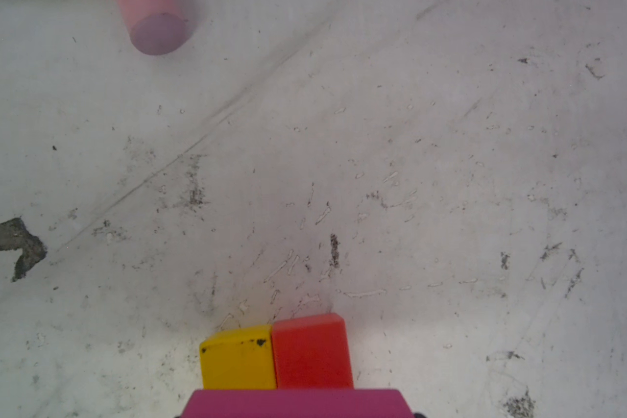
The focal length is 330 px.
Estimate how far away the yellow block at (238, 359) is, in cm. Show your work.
True size ≈ 2.8 cm
Opposite edges: (201, 363), (272, 356)
Apparent size = sqrt((272 - 201)^2 + (363 - 356)^2) = 71 px
Depth = focal length * true size / apparent size = 330 * 2.8 / 71 = 13.0 cm
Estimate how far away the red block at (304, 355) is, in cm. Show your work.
True size ≈ 2.9 cm
Opposite edges: (274, 359), (348, 350)
Apparent size = sqrt((348 - 274)^2 + (359 - 350)^2) = 75 px
Depth = focal length * true size / apparent size = 330 * 2.9 / 75 = 12.8 cm
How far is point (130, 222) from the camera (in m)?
0.161
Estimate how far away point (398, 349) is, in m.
0.159
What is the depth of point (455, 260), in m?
0.163
